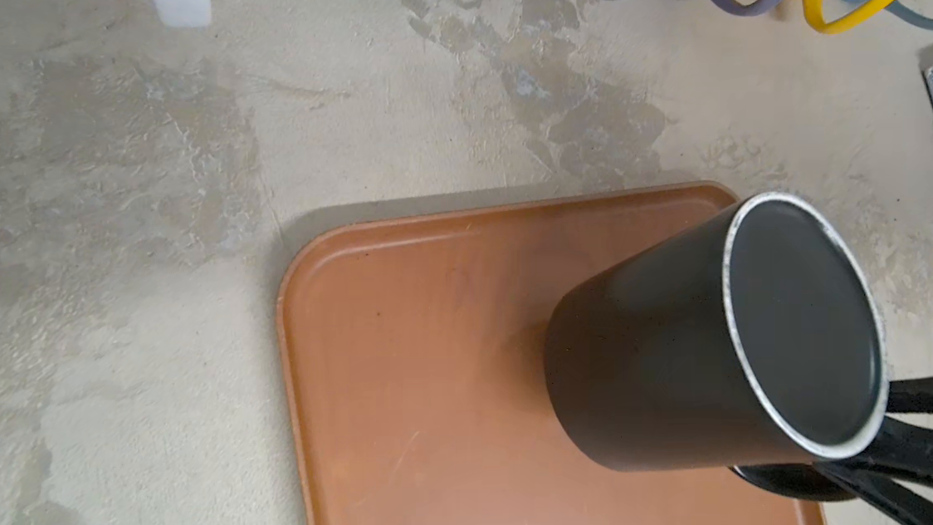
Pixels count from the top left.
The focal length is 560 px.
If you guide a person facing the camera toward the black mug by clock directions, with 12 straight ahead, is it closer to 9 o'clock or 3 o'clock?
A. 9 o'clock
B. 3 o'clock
A
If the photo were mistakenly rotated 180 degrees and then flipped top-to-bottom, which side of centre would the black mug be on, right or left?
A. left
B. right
A
